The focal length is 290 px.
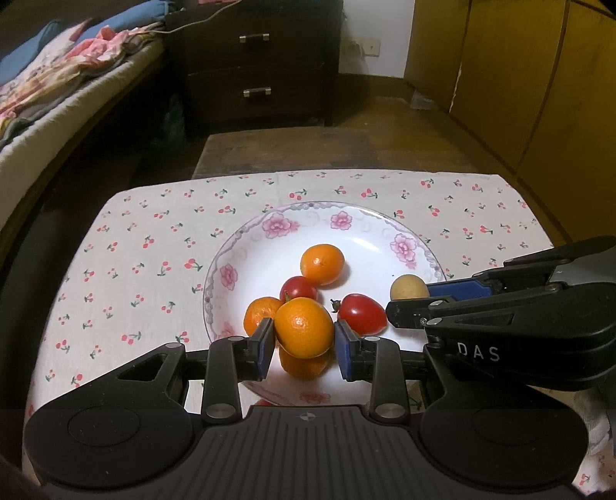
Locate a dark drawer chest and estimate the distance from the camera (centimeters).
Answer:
(261, 62), 76.4 centimeters

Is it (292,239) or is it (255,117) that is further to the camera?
(255,117)

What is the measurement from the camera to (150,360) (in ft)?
0.27

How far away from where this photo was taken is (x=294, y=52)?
0.76m

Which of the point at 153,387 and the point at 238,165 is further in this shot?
the point at 238,165

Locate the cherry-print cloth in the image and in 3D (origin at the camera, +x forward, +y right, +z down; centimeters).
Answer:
[134,250], at (26.7, -18.3, -1.0)

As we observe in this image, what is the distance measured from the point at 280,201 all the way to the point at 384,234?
0.403 feet

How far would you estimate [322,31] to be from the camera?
2.312ft

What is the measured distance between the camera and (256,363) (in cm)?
10.4

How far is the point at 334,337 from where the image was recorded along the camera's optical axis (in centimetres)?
14.4

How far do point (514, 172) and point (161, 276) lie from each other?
0.93 meters

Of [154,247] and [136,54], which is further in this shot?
[136,54]

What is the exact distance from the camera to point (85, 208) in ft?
1.11

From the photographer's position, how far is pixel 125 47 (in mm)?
434

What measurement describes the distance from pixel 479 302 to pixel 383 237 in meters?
0.15

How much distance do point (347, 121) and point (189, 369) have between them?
114.5cm

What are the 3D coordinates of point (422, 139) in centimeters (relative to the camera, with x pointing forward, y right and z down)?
(100.3, 45.6, -47.5)

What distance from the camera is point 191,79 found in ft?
2.49

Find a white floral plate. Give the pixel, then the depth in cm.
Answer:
(246, 239), 24.2 cm

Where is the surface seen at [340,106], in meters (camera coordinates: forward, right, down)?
(1.146, 0.150, -0.680)

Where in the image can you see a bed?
(57, 96)
